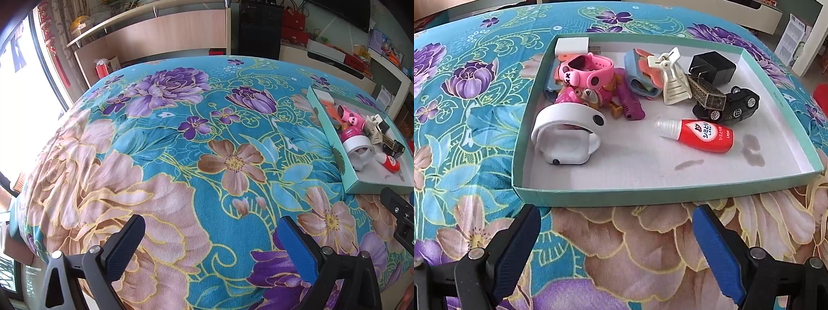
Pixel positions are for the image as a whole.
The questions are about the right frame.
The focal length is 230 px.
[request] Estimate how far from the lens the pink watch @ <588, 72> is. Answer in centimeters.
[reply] Roughly 18.4 cm.
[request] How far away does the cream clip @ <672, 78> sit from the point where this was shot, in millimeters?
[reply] Roughly 219 mm.
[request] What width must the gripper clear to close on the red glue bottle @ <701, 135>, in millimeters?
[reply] Roughly 26 mm.
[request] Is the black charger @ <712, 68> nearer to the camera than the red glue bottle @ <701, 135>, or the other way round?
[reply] The red glue bottle.
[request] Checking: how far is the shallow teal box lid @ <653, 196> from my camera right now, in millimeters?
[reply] Roughly 155 mm.
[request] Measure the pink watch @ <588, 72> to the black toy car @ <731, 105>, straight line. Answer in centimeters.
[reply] Roughly 13.8 cm.
